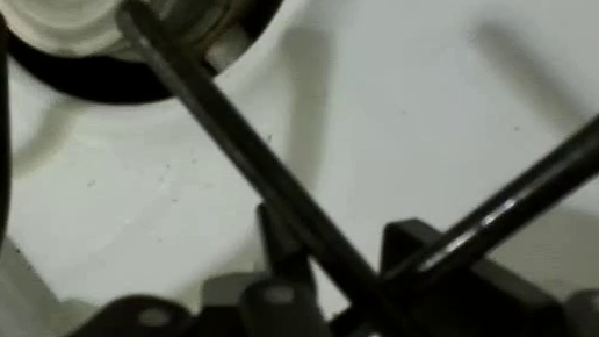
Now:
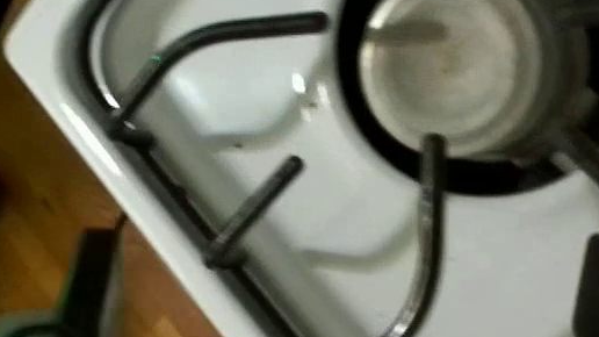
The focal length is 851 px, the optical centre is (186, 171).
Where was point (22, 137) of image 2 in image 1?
out of view
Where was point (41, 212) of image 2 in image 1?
out of view
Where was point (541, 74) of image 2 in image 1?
out of view
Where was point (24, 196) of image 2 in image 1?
out of view
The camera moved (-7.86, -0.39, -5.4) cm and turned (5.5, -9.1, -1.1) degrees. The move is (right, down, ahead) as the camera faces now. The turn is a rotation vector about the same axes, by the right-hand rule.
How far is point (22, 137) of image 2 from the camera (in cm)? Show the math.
Same point in image 1: out of view, so can't triangulate
Depth by eye: about 164.6 cm
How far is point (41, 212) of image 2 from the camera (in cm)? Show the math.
Same point in image 1: out of view, so can't triangulate
Depth by eye: about 163.0 cm
